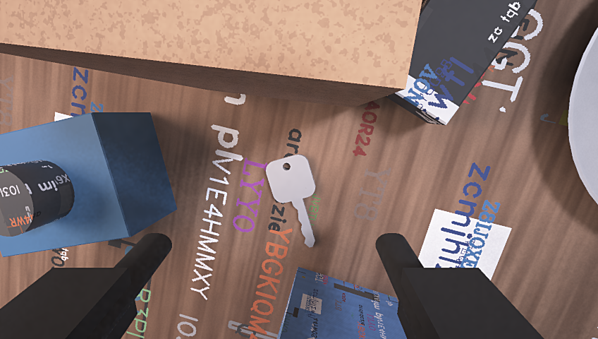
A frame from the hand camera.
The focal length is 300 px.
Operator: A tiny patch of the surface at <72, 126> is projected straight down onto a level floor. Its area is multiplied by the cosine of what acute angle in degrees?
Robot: 0
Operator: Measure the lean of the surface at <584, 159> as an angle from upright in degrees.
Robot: 62
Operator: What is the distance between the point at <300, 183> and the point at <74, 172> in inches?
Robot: 3.9
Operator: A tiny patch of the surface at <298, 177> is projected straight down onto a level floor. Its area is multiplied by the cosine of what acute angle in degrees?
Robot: 0
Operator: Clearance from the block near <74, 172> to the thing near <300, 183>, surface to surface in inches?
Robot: 2.2
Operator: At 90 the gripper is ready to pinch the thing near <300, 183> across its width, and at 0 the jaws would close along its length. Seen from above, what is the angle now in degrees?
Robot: 74
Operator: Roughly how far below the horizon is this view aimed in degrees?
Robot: 77
